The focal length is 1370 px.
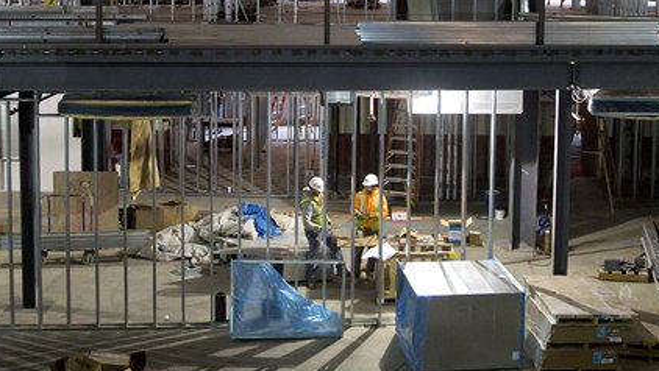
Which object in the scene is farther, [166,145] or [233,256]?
[166,145]

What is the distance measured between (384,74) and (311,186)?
2.86m

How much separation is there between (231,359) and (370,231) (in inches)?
165

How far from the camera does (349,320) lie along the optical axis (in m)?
16.6

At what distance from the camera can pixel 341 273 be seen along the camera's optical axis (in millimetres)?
18198

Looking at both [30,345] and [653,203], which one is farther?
[653,203]

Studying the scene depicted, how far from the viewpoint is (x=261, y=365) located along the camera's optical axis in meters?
14.9

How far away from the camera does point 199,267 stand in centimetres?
1936

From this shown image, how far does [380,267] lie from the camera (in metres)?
16.7

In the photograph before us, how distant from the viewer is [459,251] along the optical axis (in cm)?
1821

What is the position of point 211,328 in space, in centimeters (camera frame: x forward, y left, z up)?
(1641, 140, -170)

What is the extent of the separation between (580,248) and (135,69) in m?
8.77

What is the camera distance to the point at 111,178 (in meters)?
20.4

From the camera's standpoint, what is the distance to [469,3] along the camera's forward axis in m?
21.9

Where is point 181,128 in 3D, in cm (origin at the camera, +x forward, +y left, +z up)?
(1856, 199, 77)

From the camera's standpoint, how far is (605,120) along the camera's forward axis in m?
25.5

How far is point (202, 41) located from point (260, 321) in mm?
3330

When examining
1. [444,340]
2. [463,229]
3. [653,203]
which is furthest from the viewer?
[653,203]

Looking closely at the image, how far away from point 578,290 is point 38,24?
701cm

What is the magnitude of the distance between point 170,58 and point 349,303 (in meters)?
4.25

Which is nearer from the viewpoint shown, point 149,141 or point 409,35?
point 409,35

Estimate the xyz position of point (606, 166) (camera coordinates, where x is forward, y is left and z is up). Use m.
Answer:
(24.27, -4.96, 0.35)

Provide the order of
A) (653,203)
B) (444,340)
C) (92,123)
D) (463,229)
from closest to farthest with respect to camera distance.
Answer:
1. (444,340)
2. (463,229)
3. (92,123)
4. (653,203)
